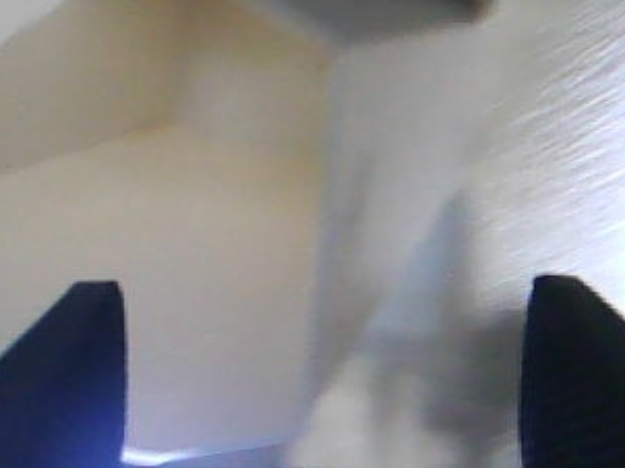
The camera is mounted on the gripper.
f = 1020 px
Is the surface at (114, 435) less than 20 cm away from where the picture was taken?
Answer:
yes
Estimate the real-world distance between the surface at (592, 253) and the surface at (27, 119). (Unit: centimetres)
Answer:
39.0 cm
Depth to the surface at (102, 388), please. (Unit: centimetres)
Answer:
11.1 cm
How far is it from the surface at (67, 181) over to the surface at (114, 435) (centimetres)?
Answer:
53.6 cm
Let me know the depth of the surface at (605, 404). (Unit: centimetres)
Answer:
9.4 cm
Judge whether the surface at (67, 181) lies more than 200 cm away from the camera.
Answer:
no
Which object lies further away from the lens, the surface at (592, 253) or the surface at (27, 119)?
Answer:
the surface at (592, 253)
